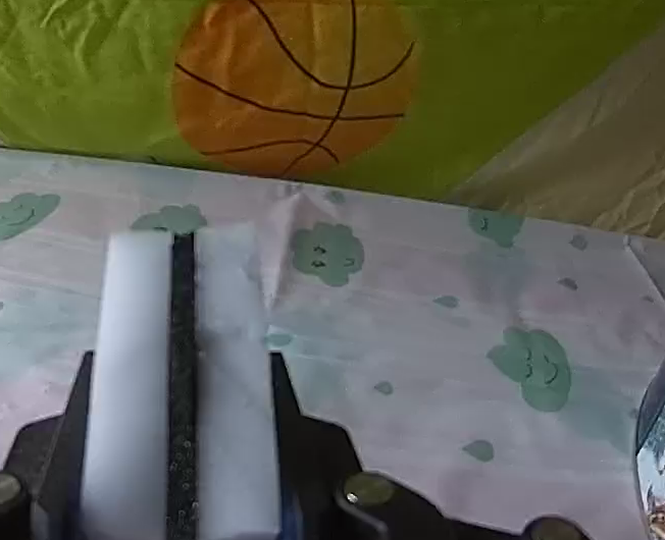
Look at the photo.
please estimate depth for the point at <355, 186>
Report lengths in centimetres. About 42.3 centimetres
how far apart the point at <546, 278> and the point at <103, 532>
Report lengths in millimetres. About 336 millimetres
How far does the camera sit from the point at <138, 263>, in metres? About 0.104 metres
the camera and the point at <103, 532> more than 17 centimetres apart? No
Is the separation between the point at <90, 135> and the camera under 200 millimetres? No
